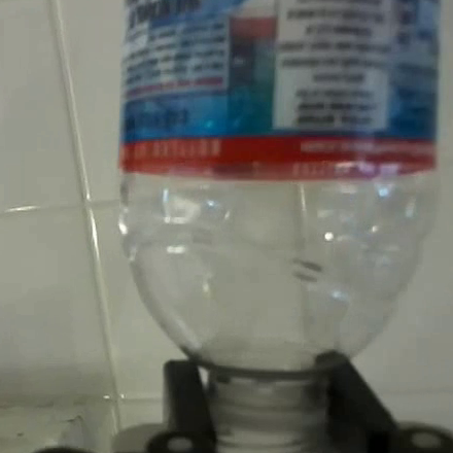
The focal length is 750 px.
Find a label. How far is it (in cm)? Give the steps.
Position in the image: (281, 36)
Edges: (124, 58), (437, 58)
Span in pixels = 437 - 124 = 313 px
Real span ~ 5.7 cm
Depth = focal length * real span / span in pixels = 750 * 5.7 / 313 = 13.7 cm
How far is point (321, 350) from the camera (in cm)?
15.0
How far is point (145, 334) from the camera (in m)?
0.405
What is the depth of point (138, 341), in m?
0.407
